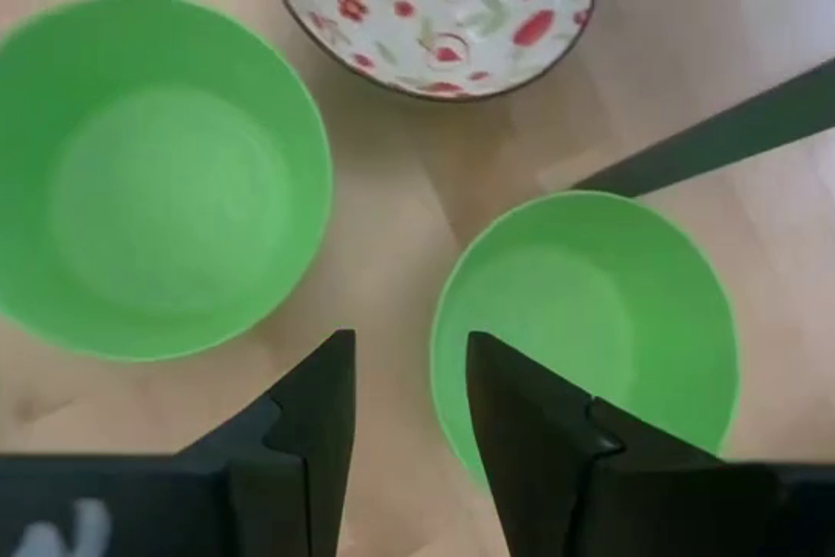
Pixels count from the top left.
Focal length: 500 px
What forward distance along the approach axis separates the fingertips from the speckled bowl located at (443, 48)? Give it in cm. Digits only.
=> 14.0
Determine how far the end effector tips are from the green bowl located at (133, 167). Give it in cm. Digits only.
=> 15.4
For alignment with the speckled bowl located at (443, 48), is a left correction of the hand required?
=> No
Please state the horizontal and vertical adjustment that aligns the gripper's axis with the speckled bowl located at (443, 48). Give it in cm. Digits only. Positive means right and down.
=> (2.1, -7.3)
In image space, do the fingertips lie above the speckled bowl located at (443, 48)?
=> No
